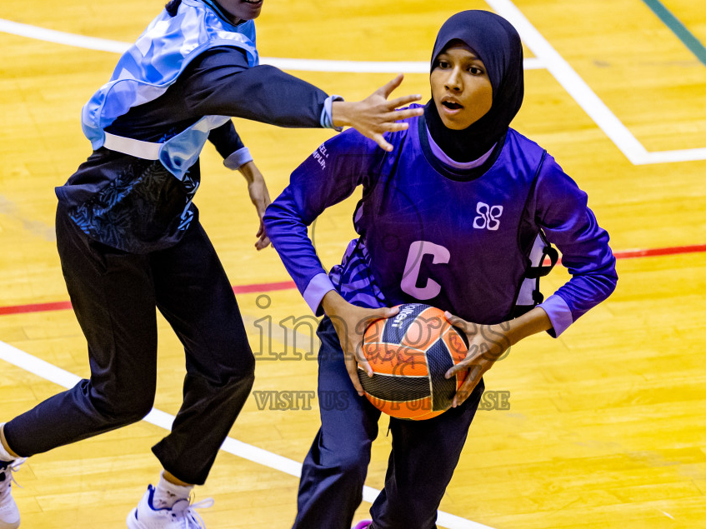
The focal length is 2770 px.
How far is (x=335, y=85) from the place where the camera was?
45.4ft

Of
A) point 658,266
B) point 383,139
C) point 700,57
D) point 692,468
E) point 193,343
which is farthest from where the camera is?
point 700,57

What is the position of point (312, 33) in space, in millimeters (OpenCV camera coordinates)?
(-215, -1215, 14613)

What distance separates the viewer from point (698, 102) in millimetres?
13817

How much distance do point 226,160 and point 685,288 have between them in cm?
369

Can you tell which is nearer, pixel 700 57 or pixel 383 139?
pixel 383 139

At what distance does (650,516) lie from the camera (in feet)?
30.7

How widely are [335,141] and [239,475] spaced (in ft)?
8.39

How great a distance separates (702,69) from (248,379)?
6.60 metres

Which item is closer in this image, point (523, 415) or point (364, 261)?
point (364, 261)

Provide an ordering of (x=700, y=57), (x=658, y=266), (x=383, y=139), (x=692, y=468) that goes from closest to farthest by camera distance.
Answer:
(x=383, y=139) < (x=692, y=468) < (x=658, y=266) < (x=700, y=57)

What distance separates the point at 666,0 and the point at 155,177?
840cm

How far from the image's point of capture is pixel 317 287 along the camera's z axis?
7290 millimetres

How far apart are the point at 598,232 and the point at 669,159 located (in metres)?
5.76

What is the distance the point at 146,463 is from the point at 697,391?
2.19 meters

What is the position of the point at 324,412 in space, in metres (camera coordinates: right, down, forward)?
(-0.08, 0.39, 7.36)

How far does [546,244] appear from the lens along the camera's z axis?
7480mm

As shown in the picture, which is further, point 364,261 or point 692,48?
point 692,48

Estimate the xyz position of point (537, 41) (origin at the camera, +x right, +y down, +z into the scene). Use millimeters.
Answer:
(976, -1183, 14694)

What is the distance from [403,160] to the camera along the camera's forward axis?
285 inches

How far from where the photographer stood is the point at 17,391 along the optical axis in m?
10.1

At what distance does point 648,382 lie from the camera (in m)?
10.5

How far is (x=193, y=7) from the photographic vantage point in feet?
23.6
